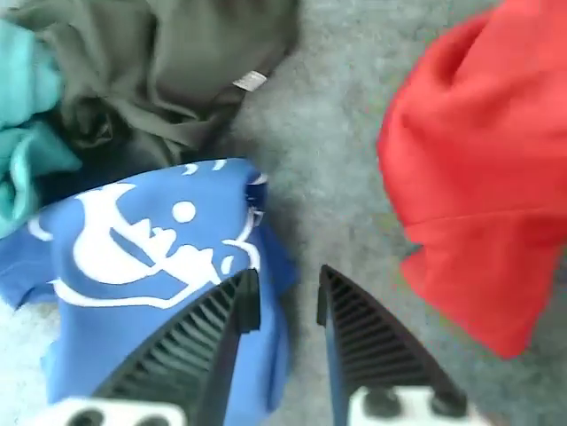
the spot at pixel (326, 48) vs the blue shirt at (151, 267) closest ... the blue shirt at (151, 267)
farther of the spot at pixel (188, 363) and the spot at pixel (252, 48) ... the spot at pixel (252, 48)
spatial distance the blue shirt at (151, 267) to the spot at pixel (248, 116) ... 10.9 cm
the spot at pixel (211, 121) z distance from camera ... 22.6 cm
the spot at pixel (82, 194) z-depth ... 20.7 cm
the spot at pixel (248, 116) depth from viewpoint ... 25.0 cm
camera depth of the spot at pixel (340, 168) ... 23.6 cm
